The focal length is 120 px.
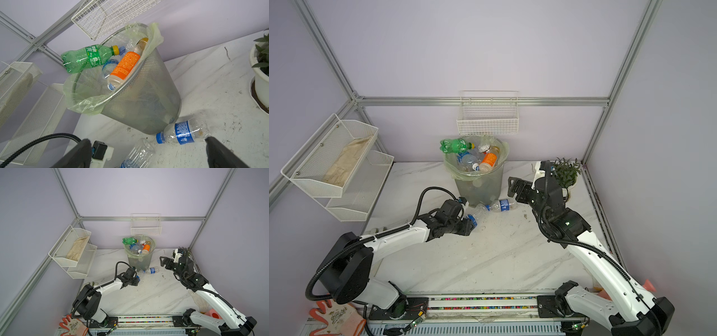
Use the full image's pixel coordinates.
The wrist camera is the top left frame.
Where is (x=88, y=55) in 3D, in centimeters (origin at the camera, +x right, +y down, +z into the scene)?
(-13.1, -8.0, 36.1)

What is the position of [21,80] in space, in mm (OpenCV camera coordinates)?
(-439, -15, 523)

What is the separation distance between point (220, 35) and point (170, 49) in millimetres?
219

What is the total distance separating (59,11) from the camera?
1.736ft

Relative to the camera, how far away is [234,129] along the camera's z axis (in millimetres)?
314

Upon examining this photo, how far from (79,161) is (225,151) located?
94mm

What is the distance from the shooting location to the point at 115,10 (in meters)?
0.450

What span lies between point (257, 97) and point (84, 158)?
1.417 ft

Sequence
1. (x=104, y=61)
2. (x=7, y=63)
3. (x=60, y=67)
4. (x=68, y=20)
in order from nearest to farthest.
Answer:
(x=104, y=61) < (x=68, y=20) < (x=7, y=63) < (x=60, y=67)

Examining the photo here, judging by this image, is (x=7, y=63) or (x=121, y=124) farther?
(x=7, y=63)

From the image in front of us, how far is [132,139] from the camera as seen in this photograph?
0.494 metres

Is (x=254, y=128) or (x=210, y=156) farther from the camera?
(x=254, y=128)

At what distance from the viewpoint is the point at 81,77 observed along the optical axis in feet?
1.300

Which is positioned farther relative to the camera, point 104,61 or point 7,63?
point 7,63

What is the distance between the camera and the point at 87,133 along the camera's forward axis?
2.216 feet

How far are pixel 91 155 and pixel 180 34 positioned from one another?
52.7 centimetres

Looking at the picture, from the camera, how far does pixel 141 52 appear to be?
1.092ft

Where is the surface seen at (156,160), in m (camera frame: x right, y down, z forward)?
(0.074, 0.230, 0.401)

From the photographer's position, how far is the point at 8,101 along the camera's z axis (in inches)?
19.43

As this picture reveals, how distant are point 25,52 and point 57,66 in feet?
0.514

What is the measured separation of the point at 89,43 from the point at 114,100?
1.636 feet

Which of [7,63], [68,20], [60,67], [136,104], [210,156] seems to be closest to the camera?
[210,156]

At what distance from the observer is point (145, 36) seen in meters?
0.332
